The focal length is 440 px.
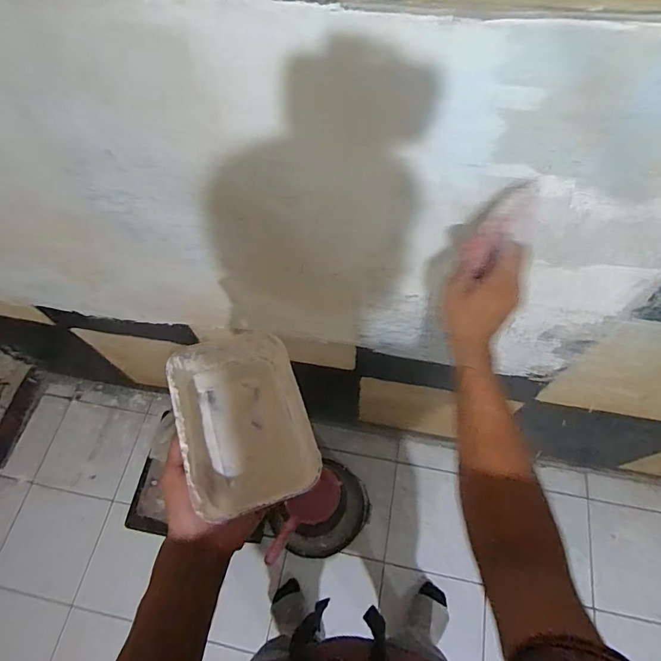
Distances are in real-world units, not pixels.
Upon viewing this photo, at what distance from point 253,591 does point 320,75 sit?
1297 millimetres

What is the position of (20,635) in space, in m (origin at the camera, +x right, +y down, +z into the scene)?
(-0.841, 0.826, 1.197)

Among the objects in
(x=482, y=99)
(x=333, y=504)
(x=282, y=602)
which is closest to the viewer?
(x=482, y=99)

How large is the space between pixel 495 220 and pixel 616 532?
1290 mm

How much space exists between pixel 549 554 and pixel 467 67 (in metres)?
0.43

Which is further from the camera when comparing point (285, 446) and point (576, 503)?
point (576, 503)

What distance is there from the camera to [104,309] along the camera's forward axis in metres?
0.93

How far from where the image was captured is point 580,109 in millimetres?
391

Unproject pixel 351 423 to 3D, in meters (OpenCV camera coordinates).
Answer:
(0.066, 0.299, 1.427)

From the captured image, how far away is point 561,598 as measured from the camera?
1.231 feet

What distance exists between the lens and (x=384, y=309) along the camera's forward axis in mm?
763

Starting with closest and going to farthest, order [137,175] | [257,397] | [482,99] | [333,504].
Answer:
[482,99] < [257,397] < [137,175] < [333,504]

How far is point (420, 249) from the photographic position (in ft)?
1.99

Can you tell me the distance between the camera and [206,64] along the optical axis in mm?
420

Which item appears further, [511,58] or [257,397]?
[257,397]

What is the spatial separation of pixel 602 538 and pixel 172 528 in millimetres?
1376

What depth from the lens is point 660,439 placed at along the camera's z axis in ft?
3.45

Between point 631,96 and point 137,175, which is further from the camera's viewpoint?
point 137,175

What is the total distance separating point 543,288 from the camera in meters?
0.62

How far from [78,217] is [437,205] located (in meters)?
0.58

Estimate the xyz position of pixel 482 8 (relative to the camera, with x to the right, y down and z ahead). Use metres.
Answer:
(0.116, -0.246, 0.337)

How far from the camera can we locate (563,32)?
0.34 meters

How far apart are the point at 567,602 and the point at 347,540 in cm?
102.6
